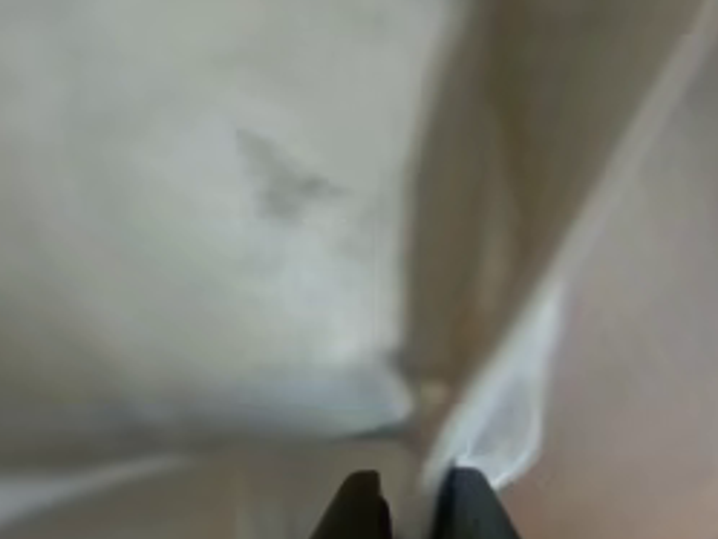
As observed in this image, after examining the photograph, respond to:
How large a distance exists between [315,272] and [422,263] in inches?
0.87

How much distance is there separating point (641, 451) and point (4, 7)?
22.5 centimetres

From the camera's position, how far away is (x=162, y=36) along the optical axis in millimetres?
119

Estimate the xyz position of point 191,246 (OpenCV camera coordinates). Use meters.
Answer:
(-0.025, -0.004, 0.142)

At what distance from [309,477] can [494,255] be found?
0.056 meters

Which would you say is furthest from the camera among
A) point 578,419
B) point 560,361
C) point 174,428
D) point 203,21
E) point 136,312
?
point 578,419

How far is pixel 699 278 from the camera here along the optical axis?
232mm

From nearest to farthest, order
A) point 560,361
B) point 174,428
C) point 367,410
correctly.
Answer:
1. point 174,428
2. point 367,410
3. point 560,361

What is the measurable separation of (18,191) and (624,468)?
208mm

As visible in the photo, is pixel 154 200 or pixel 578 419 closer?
pixel 154 200

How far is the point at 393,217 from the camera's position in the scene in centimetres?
16.0

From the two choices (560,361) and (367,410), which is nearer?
(367,410)

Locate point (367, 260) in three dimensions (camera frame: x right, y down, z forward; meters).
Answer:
(0.002, -0.002, 0.163)

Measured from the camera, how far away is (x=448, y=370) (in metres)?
0.194

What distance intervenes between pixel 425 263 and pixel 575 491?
0.127m

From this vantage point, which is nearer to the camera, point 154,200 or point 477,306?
point 154,200

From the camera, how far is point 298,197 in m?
0.147

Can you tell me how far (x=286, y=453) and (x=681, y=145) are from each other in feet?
0.336

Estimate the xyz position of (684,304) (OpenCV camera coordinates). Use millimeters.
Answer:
(84, 9, 237)

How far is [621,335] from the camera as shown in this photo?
0.229 metres

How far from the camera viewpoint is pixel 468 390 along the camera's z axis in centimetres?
20.2

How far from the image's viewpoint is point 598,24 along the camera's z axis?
0.159m

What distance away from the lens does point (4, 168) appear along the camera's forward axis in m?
0.120
